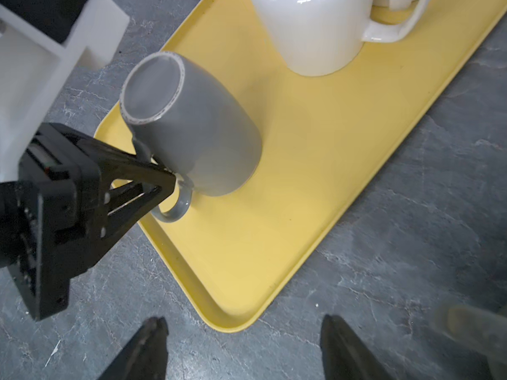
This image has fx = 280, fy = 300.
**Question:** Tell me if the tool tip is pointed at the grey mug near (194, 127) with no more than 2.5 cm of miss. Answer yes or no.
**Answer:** No

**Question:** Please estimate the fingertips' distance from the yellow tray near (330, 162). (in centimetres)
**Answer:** Roughly 16.2 cm

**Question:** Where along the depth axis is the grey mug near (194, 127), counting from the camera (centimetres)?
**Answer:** Roughly 18.8 cm

